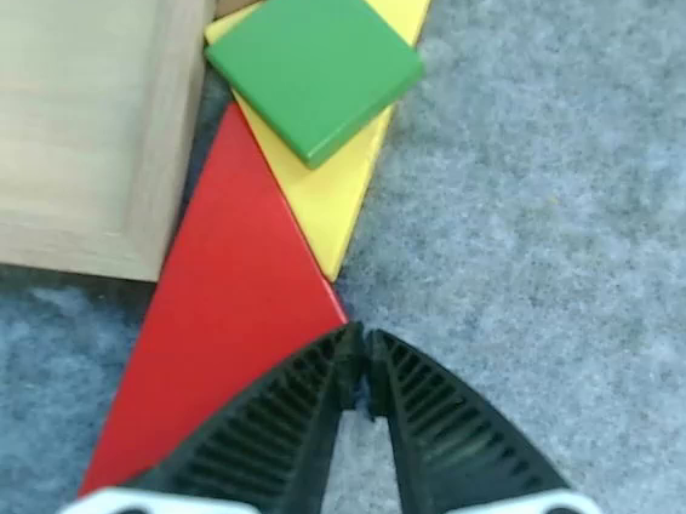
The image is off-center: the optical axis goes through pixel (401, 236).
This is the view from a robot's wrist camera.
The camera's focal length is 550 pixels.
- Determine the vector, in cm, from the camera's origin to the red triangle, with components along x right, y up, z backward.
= (-3.4, -1.3, -12.0)
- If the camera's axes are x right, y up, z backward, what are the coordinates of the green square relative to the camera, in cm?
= (-1.8, 3.8, -11.9)
